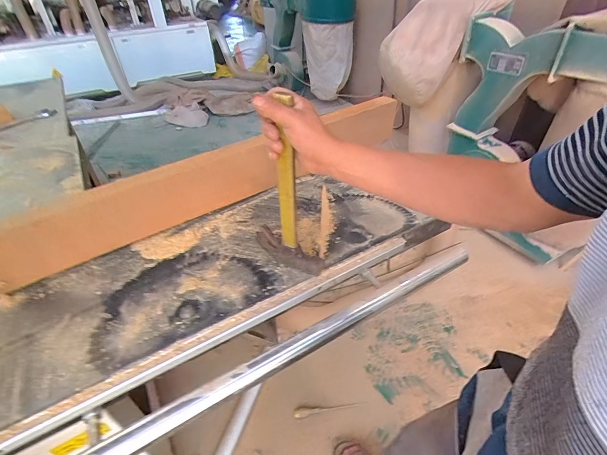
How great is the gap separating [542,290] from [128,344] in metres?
1.79

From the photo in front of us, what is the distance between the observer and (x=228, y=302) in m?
0.58

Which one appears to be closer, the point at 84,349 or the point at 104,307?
the point at 84,349

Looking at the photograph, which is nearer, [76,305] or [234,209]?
[76,305]

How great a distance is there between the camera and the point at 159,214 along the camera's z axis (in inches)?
27.83

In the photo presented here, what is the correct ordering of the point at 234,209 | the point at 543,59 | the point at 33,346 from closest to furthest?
1. the point at 33,346
2. the point at 234,209
3. the point at 543,59

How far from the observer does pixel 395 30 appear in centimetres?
168.7

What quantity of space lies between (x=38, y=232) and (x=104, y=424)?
1.327 feet

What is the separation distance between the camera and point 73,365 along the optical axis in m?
0.50

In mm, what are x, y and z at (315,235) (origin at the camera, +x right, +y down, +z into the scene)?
(24, 18, 698)

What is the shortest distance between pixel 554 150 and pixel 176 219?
0.68 meters

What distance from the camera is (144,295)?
0.60 metres

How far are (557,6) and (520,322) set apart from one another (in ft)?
5.01

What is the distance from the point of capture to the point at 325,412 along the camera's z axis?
1.22 m

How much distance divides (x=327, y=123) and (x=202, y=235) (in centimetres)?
43.1

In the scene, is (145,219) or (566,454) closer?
(566,454)

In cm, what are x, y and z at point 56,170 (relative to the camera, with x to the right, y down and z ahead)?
(-72.6, -16.7, 96.9)

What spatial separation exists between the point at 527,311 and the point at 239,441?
4.406 feet

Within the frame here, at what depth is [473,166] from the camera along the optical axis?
1.329 feet

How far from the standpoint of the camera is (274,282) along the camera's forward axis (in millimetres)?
608

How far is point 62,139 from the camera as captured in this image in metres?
1.11

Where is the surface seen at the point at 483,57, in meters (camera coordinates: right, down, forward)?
(0.830, -0.783, 1.518)

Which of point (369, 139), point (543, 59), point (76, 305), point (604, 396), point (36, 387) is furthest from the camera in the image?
point (543, 59)
